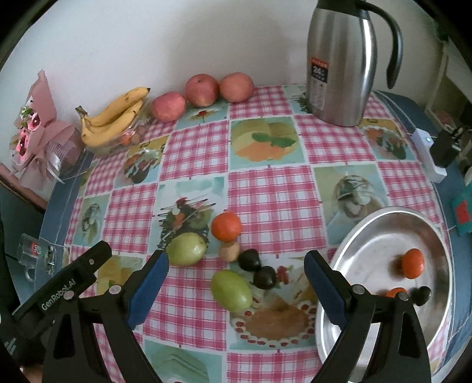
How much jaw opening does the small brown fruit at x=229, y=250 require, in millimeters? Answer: about 25mm
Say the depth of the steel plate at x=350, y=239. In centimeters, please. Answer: about 16.3cm
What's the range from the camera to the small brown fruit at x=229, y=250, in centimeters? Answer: about 19.7cm
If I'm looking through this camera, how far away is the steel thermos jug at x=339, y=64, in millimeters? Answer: about 176mm
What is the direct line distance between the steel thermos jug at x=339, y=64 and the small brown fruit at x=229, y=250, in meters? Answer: about 0.305m
